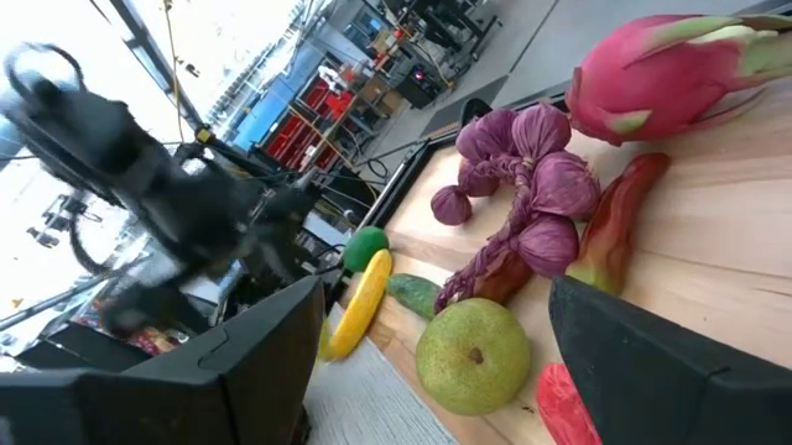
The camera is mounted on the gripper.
If the photo is cropped starting at the upper edge, would the red pepper seen at (598, 267) be removed before the green fruit seen at (474, 347)? Answer: Yes
To slide the cucumber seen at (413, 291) away from the red pepper seen at (598, 267), which way should I push it, left or right, from the camera's view? Answer: Left
If the true camera distance of the red pepper seen at (598, 267) were mistakenly recorded as the distance of the cucumber, would the recorded value for the cucumber be too high or too low? Answer: Too low
Dragging the mouse pointer from the red pepper seen at (598, 267) to the cucumber in this image, which way would it move, left or right? Answer: Left
To stretch a string straight from the camera to one object, which needs the shorter string, the red pepper seen at (598, 267) or the cucumber? Answer: The red pepper
